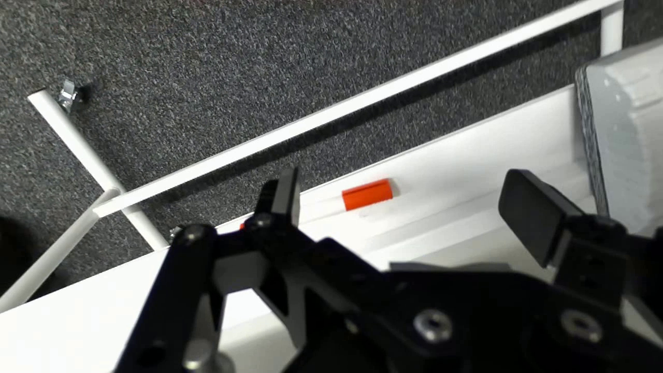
The spot at 17,204 lies at roughly nine hundred ninety-nine millimetres from the camera.
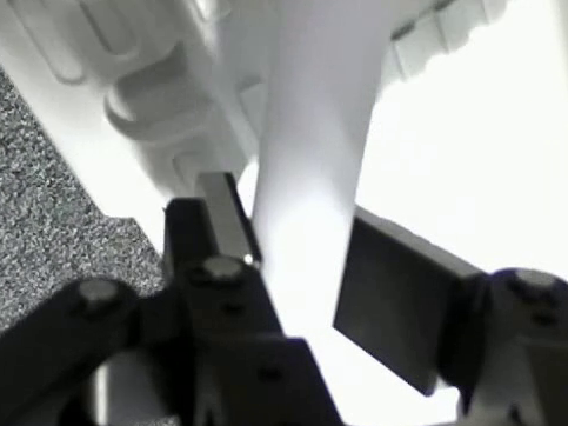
The spot at 308,62 lies at roughly one hundred forty-two millimetres from the camera.
